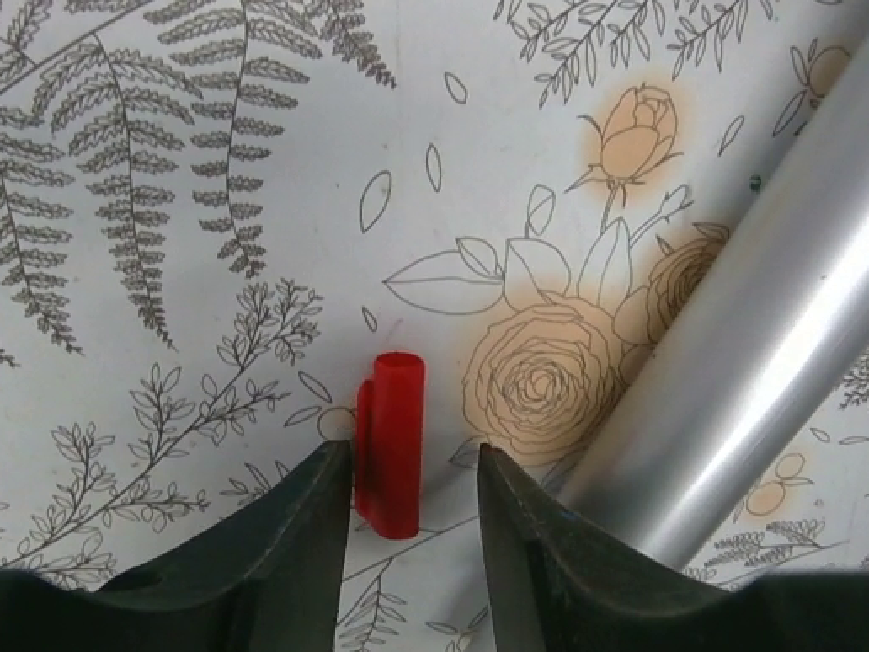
What's the minimum gripper opening that fits around the small red marker cap?
Answer: 0.6 inches.
Next, the distance between the silver tube @ 864,204 and the small red marker cap @ 389,398.
Answer: 3.7 inches.
the depth at the silver tube @ 864,204?
Answer: 4.6 inches.
